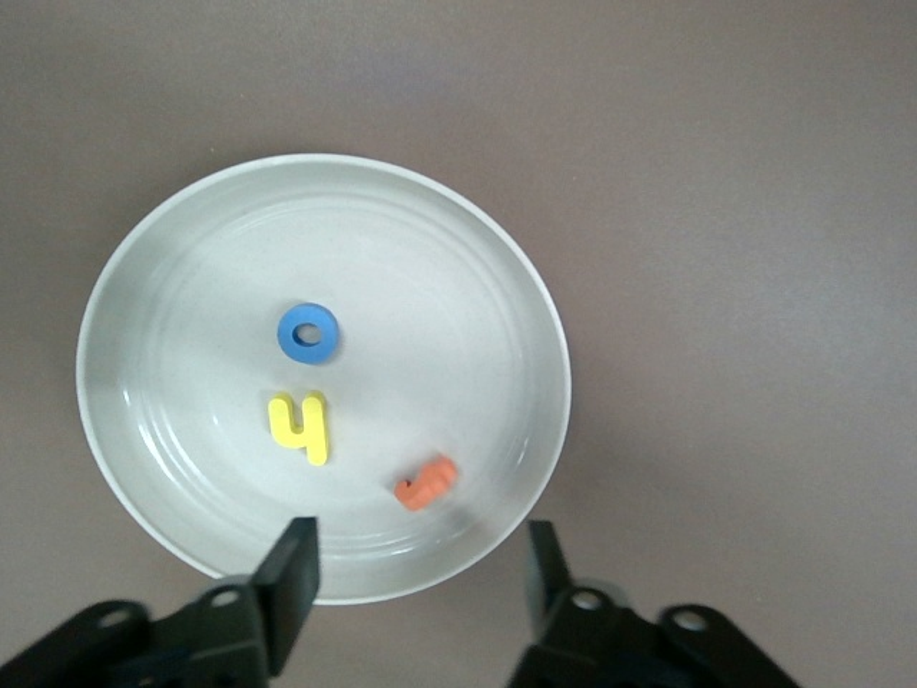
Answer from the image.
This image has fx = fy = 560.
(1) With 10 cm more along my pointing direction, would I still be short of the beige plate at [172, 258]?
Solution: No.
(2) Gripper-to-beige plate alignment offset, please. Round it.
Solution: 10 cm to the left; 9 cm up.
